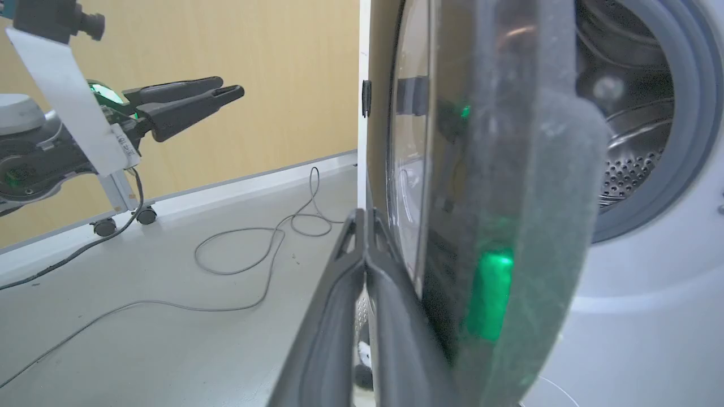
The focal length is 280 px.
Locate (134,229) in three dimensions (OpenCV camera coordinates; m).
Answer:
(-0.763, 0.093, 0.921)

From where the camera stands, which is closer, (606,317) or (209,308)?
(606,317)

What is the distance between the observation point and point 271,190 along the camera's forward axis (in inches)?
44.62

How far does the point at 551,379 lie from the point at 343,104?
112.9cm

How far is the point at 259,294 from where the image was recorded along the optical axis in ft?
2.305

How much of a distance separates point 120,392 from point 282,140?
88.7cm

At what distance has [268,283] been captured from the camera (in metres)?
0.733

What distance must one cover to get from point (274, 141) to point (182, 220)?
1.443 ft

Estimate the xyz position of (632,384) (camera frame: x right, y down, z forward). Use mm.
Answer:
(334, 223, 320)

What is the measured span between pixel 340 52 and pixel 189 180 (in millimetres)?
755

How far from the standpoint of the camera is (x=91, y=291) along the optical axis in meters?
0.700

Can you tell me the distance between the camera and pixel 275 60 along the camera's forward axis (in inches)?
38.55

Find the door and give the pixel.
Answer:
[508, 169]

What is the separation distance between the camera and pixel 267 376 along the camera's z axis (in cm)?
53.9

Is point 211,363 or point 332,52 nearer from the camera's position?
point 211,363

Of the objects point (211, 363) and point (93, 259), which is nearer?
point (211, 363)

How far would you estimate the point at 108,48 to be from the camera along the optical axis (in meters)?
0.784

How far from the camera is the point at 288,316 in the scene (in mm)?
651
